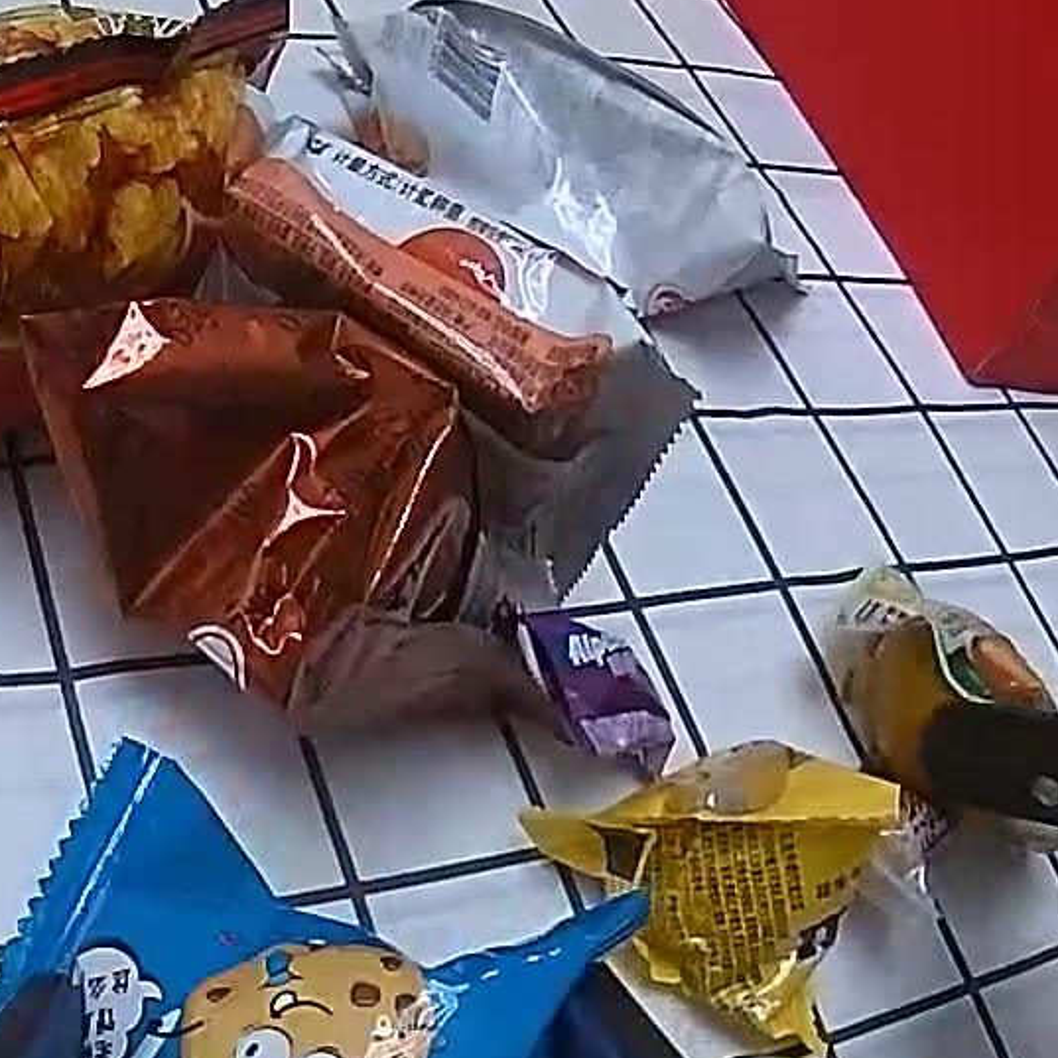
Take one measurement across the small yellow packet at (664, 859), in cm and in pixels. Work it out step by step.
Actual size ~ 5.6 cm
Edge pixels: (523, 815), (841, 915)
Size in the image = sqrt((841 - 523)**2 + (915 - 815)**2) = 333 px
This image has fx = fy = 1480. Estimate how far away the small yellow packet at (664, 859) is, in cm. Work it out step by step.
Depth = focal length * actual size / size in the image = 1480 * 5.6 / 333 = 24.9 cm
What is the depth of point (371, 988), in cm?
14.5
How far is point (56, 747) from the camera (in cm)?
24.3
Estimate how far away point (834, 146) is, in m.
0.418
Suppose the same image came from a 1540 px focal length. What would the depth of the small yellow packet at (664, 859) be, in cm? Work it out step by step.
Depth = focal length * actual size / size in the image = 1540 * 5.6 / 333 = 25.9 cm
